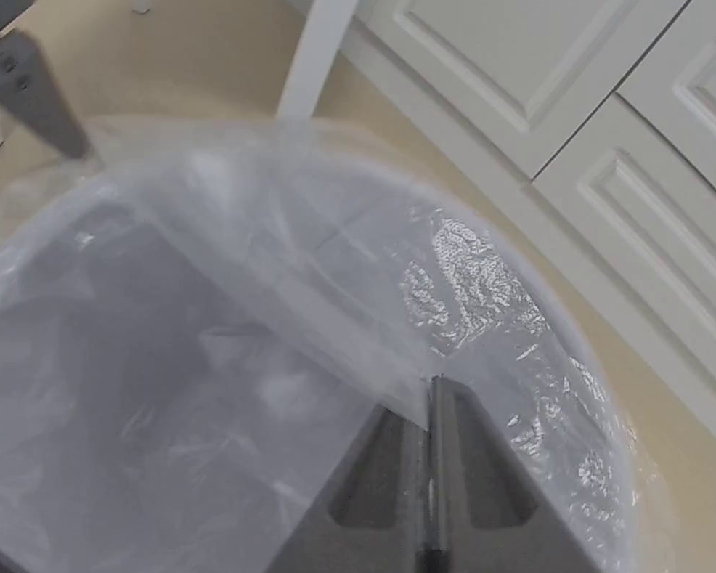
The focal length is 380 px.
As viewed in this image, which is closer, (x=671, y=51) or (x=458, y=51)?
(x=671, y=51)

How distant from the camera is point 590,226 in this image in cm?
46.5

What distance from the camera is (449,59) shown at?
1.590ft

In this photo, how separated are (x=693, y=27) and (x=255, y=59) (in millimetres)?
632

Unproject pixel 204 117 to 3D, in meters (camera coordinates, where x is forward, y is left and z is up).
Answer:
(0.448, 0.208, 0.209)

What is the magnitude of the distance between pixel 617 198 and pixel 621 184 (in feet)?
0.072

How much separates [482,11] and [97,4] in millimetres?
648

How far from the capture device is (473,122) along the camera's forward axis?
0.513m

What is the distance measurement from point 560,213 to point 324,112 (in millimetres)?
393

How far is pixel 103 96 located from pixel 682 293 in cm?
81.9

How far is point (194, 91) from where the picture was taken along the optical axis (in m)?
0.462

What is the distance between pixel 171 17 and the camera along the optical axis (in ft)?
1.699

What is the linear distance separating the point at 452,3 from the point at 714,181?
43.8cm

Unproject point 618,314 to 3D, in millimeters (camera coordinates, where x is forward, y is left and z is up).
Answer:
(505, -395, -63)

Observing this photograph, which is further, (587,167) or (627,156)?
(587,167)

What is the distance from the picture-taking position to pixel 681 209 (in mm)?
362

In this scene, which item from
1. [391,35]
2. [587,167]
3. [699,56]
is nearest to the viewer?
[699,56]

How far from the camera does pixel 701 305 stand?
397 mm

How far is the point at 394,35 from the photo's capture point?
526mm

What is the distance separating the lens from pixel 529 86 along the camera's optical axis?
422 mm

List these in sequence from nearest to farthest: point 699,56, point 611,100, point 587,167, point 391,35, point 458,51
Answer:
1. point 699,56
2. point 611,100
3. point 587,167
4. point 458,51
5. point 391,35

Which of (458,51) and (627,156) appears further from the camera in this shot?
(458,51)

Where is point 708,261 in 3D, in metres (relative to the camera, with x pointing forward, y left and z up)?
(0.365, -0.449, 0.005)
